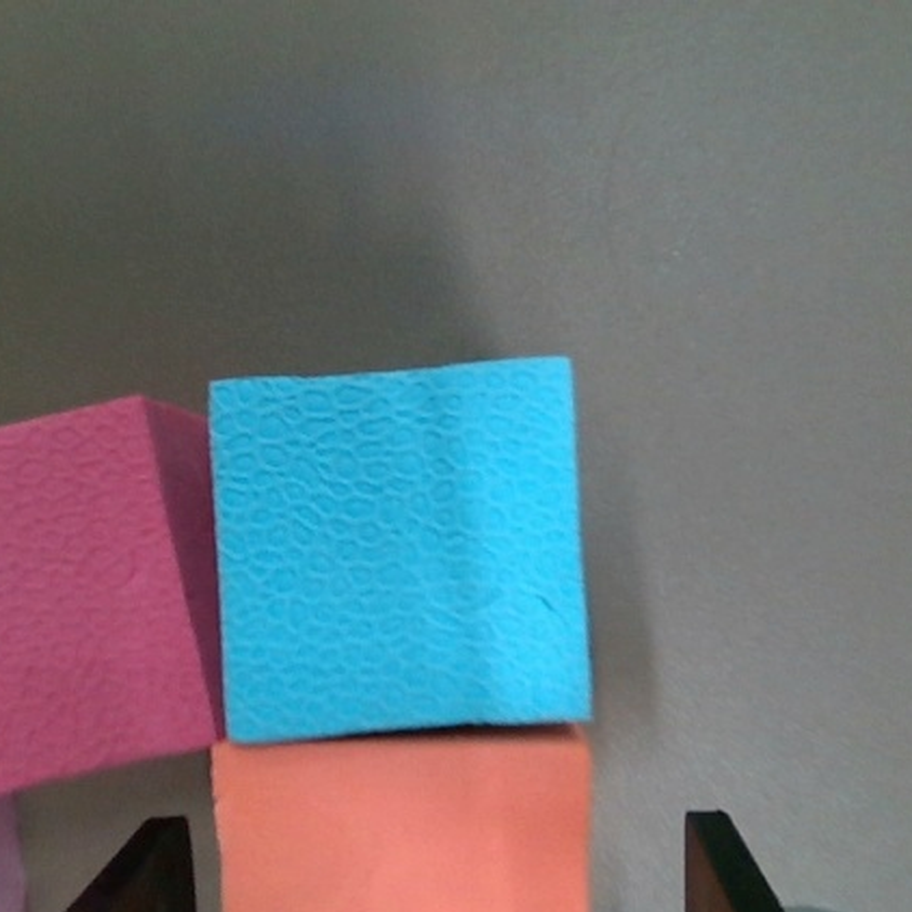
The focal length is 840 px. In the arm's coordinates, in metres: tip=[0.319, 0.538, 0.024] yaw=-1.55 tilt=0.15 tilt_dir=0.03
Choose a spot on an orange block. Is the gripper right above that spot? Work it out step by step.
Orange block: at (407, 897)
Spot straight below the gripper: (440, 826)
Offset right in the image ≈ -0.004 m
Offset up in the image ≈ -0.001 m
Image right, in the arm's axes = (cos(yaw), sin(yaw)) = (cos(-1.55), sin(-1.55)) = (0.021, -1.000)
Image up, in the arm's axes = (-sin(yaw), cos(yaw)) = (1.000, 0.021)
Move = offset right × image right + offset up × image up = -0.004 × (0.021, -1.000) + (-0.001) × (1.000, 0.021) = (-0.001, 0.004) m
Goal = tip + move = (0.319, 0.538) + (-0.001, 0.004) = (0.318, 0.542) m
Length of the move = √((-0.001)² + 0.004²) = 0.004 m
Lined up (within 0.02 m)? 0.004 < 0.02, so yes
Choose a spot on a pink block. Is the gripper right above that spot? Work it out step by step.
Pink block: at (18, 573)
Spot straight below the gripper: (440, 826)
Offset right in the image ≈ -0.067 m
Offset up in the image ≈ 0.051 m
Image right, in the arm's axes = (cos(yaw), sin(yaw)) = (cos(-1.55), sin(-1.55)) = (0.021, -1.000)
Image up, in the arm's axes = (-sin(yaw), cos(yaw)) = (1.000, 0.021)
Move = offset right × image right + offset up × image up = -0.067 × (0.021, -1.000) + 0.051 × (1.000, 0.021) = (0.050, 0.068) m
Goal = tip + move = (0.319, 0.538) + (0.050, 0.068) = (0.369, 0.606) m
Length of the move = √(0.050² + 0.068²) = 0.084 m
Lined up (within 0.02 m)? 0.084 ≥ 0.02, so no
